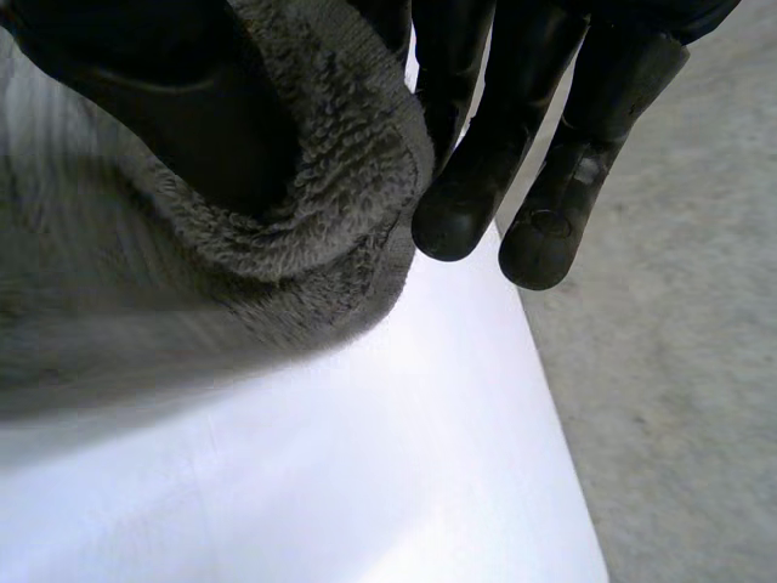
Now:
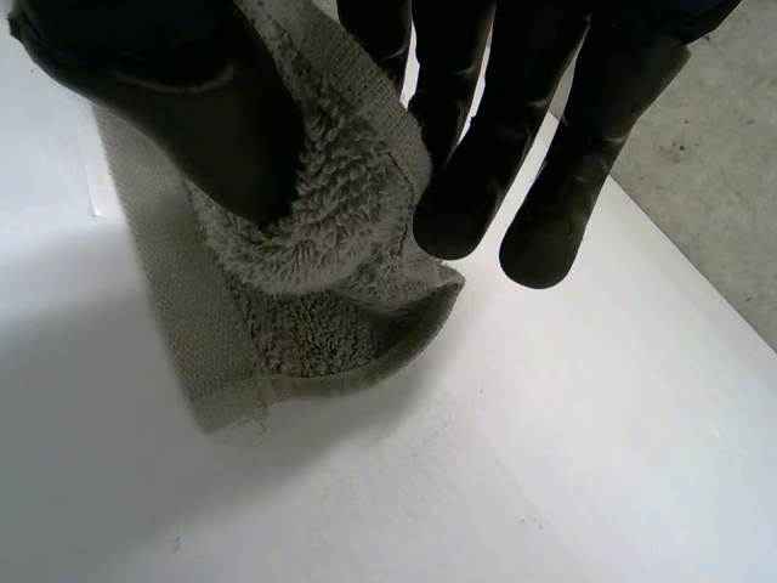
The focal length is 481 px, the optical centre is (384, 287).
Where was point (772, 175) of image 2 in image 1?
[621, 336]
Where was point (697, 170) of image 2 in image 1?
[574, 306]
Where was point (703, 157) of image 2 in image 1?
[582, 298]
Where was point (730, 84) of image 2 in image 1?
[620, 252]
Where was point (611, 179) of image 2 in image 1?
hidden
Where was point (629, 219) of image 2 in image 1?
[502, 326]
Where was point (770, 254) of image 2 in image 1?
[597, 392]
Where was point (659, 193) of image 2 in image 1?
[542, 310]
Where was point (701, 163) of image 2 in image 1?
[579, 302]
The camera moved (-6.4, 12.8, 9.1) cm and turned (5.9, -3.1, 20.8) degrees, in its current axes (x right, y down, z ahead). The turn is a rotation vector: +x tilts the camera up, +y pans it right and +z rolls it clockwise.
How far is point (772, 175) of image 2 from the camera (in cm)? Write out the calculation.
Match in image 1: (621, 336)
Lens distortion: small
With the camera's turn undone = (621, 336) rotated by (-5.9, 3.1, -20.8) degrees = (667, 292)
Disparity in y = 292 - 175 = 117 px
Pixels from centre = 292 - 287 = 5 px
Depth = (focal length × move down - pixels from centre × move ahead) / disparity = (481 × 12.8 - 5 × 9.1) / 117 = (6156.8 - 45.5) / 117 = 6111.3 / 117 = 52.2 cm
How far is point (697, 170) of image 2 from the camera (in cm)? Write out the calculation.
Match in image 1: (574, 306)
Lens distortion: small
With the camera's turn undone = (574, 306) rotated by (-5.9, 3.1, -20.8) degrees = (608, 280)
Disparity in y = 280 - 170 = 110 px
Pixels from centre = 280 - 287 = -7 px
Depth = (focal length × move down - pixels from centre × move ahead) / disparity = (481 × 12.8 - (-7) × 9.1) / 110 = (6156.8 - (-63.7)) / 110 = 6220.5 / 110 = 56.5 cm
